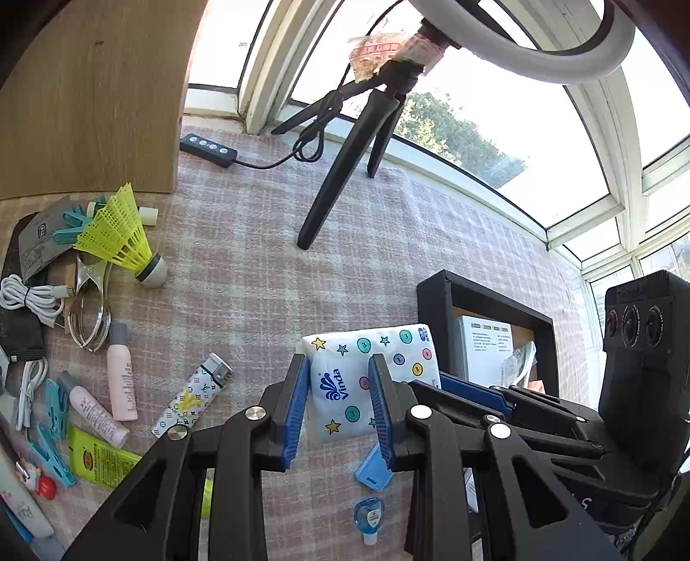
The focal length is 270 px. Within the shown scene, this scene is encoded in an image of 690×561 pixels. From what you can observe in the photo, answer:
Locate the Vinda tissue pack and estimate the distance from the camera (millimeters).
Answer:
[339,385], 116 millimeters

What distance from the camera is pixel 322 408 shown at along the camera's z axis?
0.111 m

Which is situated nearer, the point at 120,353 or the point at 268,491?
the point at 120,353

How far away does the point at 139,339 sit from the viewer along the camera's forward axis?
0.156 metres

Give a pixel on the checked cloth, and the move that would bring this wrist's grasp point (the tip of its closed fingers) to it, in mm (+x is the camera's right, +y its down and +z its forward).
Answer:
(259, 242), offset (-74, -80, 99)

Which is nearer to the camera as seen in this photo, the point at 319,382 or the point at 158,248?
the point at 319,382

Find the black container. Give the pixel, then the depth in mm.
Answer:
(436,319), 257 mm

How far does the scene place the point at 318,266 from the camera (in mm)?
248

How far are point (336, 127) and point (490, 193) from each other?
0.374 meters

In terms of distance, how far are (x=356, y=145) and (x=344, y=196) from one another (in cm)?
10.7

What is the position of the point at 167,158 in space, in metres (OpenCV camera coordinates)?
(-0.147, -0.113, 0.167)

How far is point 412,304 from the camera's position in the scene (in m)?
0.288

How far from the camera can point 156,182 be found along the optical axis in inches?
7.18

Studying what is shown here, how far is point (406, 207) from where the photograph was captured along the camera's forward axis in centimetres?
33.4

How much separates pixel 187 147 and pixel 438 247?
1.107ft

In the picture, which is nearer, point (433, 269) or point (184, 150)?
point (184, 150)

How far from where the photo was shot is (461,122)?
330mm

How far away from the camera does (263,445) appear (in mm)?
66

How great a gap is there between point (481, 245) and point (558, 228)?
50.5 cm

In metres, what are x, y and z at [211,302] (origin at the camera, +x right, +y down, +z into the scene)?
(-0.103, 0.008, 0.193)
